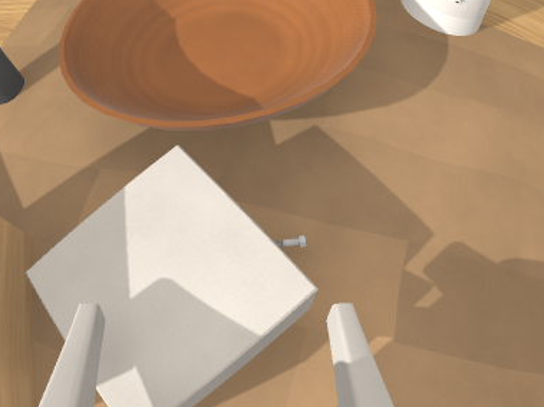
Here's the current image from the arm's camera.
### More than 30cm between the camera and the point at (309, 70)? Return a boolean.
false

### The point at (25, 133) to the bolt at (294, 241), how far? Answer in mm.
173mm

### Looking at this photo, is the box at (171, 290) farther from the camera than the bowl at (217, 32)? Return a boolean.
false

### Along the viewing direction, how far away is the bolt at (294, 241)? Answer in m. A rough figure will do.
0.17m

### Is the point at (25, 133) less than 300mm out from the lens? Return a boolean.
true

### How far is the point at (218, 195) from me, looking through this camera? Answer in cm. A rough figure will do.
14cm

